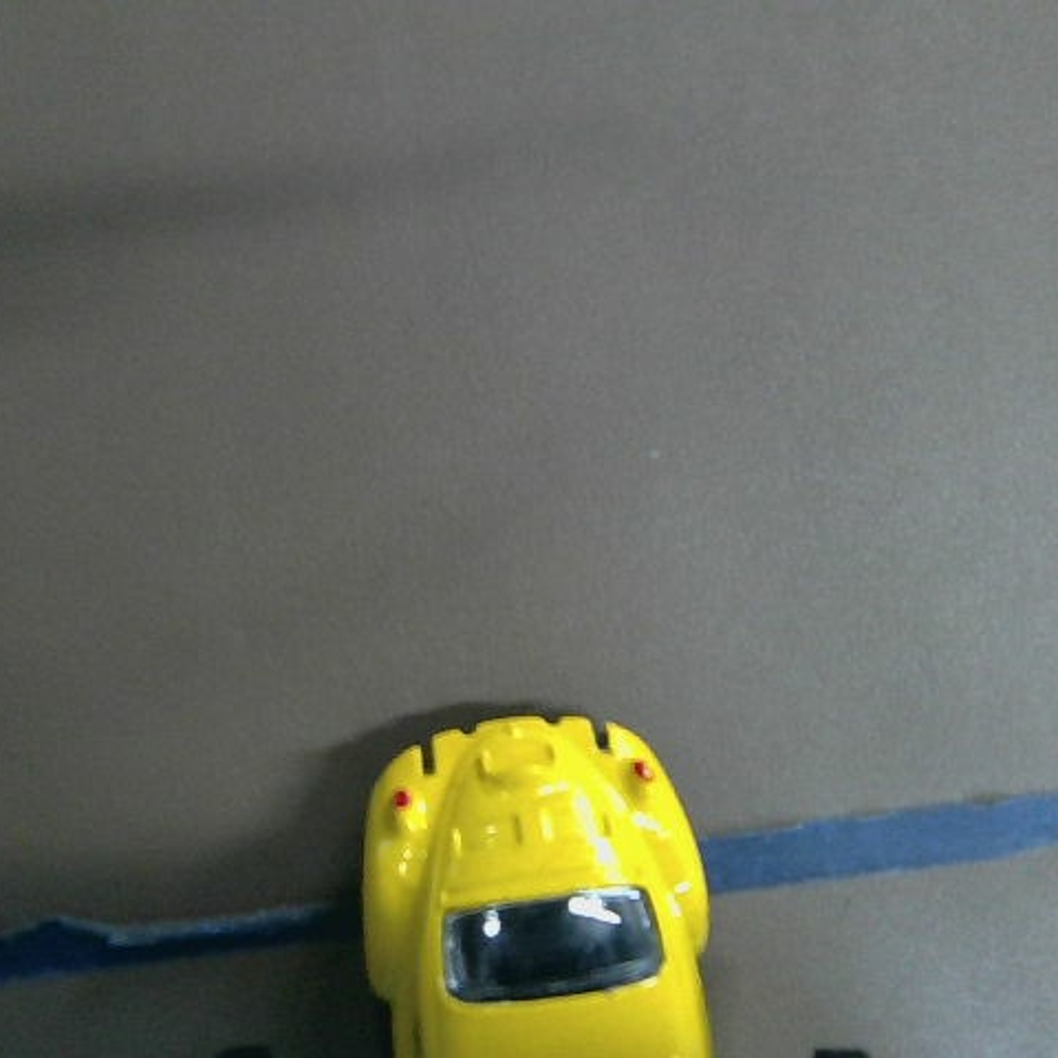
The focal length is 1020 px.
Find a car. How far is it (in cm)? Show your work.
Position in the image: (536, 898)
Edge pixels: (364, 887), (706, 887)
Span in pixels = 706 - 364 = 342 px
Actual span: about 4.5 cm
Distance from the camera = focal length * actual span / span in pixels = 1020 * 4.5 / 342 = 13.4 cm
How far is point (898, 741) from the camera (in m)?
0.157
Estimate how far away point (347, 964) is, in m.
0.155
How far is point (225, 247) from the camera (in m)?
0.145
